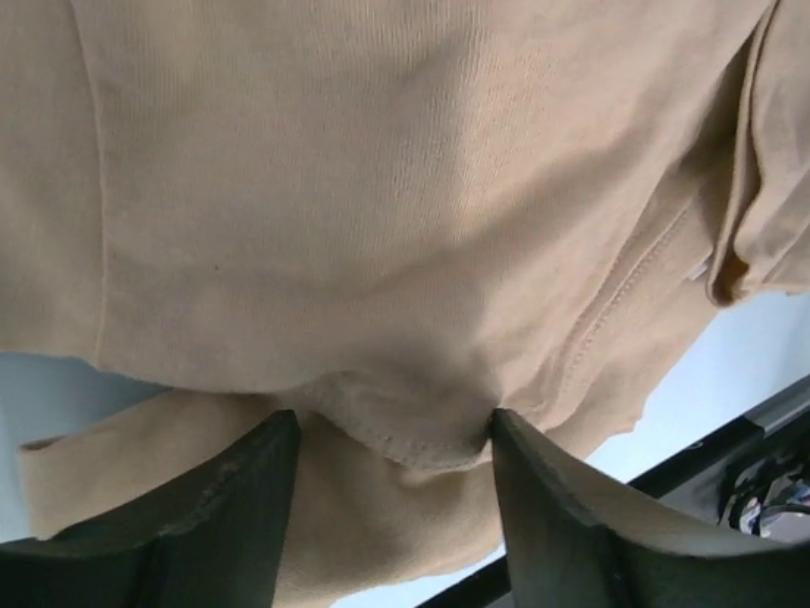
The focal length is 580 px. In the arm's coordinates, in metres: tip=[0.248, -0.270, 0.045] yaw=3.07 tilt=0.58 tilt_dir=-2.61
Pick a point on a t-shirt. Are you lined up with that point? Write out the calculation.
T-shirt: pixel (364, 176)
Going straight down, the gripper lands at: (388, 418)
Error right in the picture ≈ -0.009 m
Error up in the picture ≈ 0.066 m
Picture right, in the arm's axes = (cos(yaw), sin(yaw)) = (cos(3.07), sin(3.07)) = (-0.997, 0.072)
Picture up, in the arm's axes = (-sin(yaw), cos(yaw)) = (-0.072, -0.997)
Move = error right * picture right + error up * picture up = -0.009 * (-0.997, 0.072) + 0.066 * (-0.072, -0.997) = (0.004, -0.066) m
Goal = tip + move = (0.248, -0.270) + (0.004, -0.066) = (0.252, -0.336) m
Distance to move = sqrt(0.004^2 + (-0.066)^2) = 0.066 m
Lined up (within 0.02 m)? 0.066 >= 0.02, so no
